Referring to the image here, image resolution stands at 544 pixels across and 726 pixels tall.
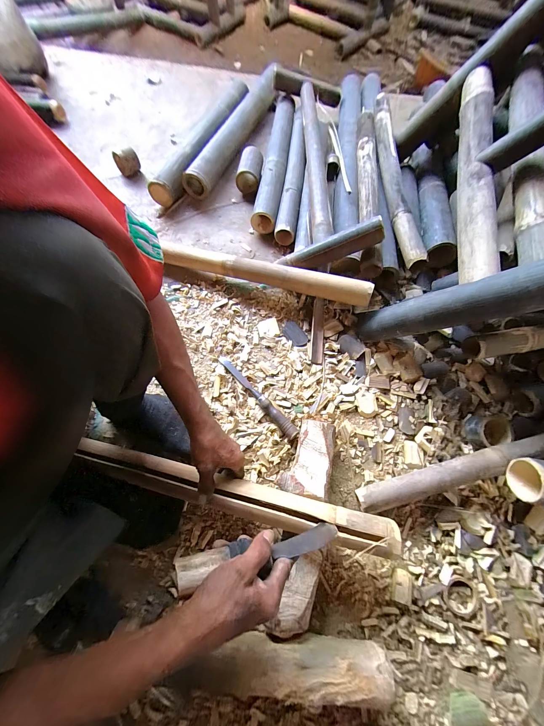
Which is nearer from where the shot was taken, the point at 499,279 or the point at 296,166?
the point at 499,279

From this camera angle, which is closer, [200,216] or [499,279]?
[499,279]

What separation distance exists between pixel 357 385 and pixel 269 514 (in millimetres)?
326

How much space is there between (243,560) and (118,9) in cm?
289.9

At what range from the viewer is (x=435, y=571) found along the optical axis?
17.66 inches

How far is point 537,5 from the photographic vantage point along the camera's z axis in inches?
19.11

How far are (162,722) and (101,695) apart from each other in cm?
30.2

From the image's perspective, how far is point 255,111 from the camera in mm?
899

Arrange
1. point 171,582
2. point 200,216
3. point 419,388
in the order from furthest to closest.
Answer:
point 200,216, point 419,388, point 171,582

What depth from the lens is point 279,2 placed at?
4.849ft

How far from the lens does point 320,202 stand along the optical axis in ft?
2.11

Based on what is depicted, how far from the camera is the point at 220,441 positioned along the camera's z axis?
0.41m

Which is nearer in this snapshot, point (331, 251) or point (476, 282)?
point (476, 282)

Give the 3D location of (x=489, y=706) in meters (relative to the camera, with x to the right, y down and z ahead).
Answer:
(0.335, 0.529, 0.388)

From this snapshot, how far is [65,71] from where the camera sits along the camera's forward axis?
3.293ft

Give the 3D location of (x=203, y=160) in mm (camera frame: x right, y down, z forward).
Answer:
(-205, -604, 752)

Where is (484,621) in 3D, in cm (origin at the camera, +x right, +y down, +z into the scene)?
(35.7, 43.3, 42.3)

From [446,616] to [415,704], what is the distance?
129 millimetres

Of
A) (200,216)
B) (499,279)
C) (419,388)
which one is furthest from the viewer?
(200,216)

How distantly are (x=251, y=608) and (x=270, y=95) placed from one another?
135.9 cm

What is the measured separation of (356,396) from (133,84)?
57.52 inches

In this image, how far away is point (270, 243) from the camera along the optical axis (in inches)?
29.87

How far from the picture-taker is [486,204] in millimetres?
471
